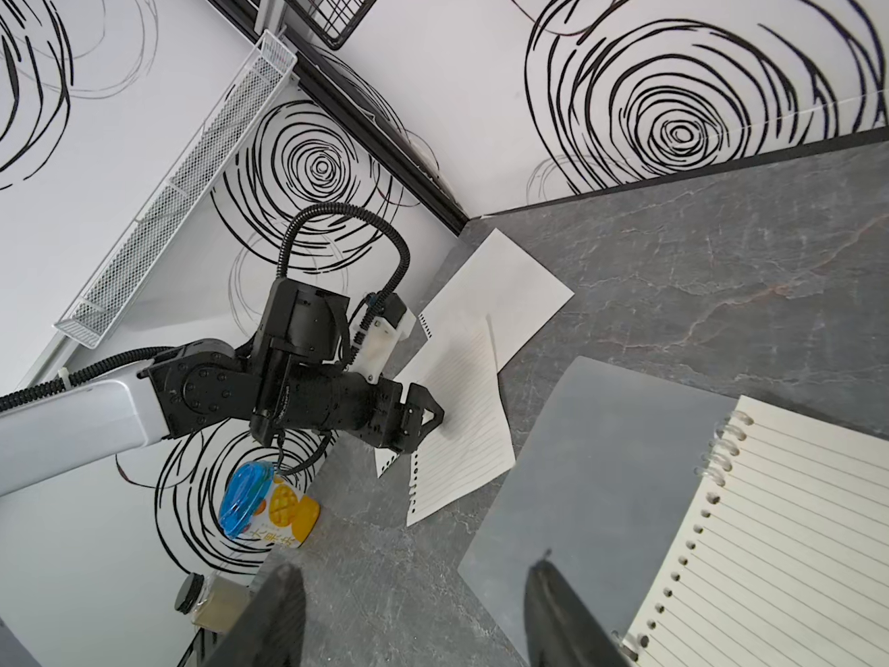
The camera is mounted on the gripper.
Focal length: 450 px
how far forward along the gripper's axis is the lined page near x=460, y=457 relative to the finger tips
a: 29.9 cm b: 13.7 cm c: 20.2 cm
a: 29.9 cm
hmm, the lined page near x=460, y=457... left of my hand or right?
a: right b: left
a: right
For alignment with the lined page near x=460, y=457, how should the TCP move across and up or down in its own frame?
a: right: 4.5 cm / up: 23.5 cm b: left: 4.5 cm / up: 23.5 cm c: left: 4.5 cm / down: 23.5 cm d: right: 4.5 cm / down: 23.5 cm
d: right: 4.5 cm / down: 23.5 cm
